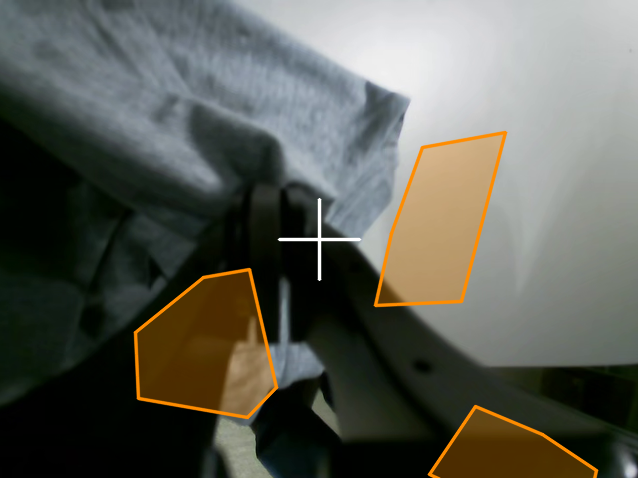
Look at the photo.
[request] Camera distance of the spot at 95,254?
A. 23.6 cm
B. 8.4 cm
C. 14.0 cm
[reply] C
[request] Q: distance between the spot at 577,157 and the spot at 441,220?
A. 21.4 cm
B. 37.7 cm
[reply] A
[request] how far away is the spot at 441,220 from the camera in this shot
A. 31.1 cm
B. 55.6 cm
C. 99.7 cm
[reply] A
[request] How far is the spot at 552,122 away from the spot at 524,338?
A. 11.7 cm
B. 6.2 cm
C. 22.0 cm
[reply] C
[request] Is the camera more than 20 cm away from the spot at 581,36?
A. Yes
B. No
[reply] A
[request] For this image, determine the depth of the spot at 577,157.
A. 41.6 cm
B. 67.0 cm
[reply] A
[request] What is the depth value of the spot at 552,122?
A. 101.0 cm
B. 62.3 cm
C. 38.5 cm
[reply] C
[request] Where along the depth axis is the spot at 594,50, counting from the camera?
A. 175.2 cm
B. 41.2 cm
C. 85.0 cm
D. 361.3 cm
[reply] B
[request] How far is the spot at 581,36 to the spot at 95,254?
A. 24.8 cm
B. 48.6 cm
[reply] B
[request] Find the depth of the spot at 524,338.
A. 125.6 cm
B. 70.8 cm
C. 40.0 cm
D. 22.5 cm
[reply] C
